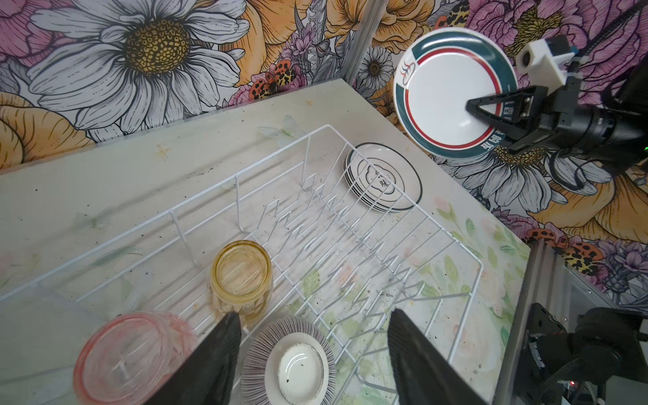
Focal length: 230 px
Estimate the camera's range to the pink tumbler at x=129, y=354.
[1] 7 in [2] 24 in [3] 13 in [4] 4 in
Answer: [1] 7 in
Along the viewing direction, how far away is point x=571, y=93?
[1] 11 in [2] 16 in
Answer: [1] 11 in
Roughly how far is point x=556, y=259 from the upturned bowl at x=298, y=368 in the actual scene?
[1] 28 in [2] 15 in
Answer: [1] 28 in
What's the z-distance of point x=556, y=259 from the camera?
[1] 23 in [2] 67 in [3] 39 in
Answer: [1] 23 in
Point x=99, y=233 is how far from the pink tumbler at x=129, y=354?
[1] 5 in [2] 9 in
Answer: [2] 9 in
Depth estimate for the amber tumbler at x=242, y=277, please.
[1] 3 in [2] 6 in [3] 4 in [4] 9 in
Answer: [4] 9 in
